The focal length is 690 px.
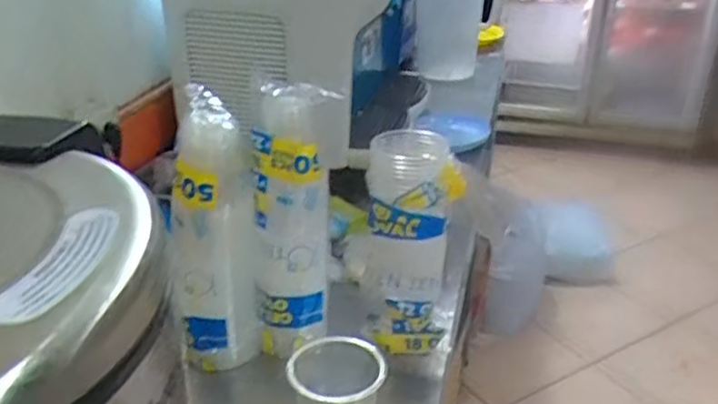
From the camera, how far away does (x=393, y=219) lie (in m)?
0.814

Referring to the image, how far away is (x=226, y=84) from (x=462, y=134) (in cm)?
63.8

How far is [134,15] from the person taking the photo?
126.1cm

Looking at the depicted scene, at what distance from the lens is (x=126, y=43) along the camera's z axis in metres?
1.275

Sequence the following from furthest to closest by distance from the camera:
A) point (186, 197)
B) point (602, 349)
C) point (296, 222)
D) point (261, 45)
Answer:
point (602, 349), point (261, 45), point (296, 222), point (186, 197)

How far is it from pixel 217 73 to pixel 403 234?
0.638m

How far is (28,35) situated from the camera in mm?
1216

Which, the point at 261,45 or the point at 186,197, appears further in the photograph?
the point at 261,45

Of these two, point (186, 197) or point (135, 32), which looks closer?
point (186, 197)

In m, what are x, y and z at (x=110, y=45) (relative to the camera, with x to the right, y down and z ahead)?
(-0.458, -0.287, 1.272)

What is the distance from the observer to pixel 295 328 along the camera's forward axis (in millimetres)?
897

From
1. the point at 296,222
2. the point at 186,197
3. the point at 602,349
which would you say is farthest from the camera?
the point at 602,349

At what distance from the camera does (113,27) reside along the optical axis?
1.264 m

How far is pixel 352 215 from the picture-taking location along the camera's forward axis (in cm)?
121.5

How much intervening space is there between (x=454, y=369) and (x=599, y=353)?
656mm

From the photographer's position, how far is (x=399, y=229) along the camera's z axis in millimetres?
822

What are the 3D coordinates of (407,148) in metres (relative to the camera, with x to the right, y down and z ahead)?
(0.061, -0.066, 0.863)

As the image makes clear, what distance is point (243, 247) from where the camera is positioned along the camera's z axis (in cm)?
83.4

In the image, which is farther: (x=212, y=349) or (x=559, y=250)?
(x=559, y=250)

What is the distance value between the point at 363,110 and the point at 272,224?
28.62 inches

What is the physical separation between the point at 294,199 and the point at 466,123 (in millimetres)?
908

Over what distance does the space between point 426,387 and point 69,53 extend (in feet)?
2.868

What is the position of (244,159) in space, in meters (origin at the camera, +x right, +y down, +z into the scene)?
(-0.133, -0.049, 0.800)
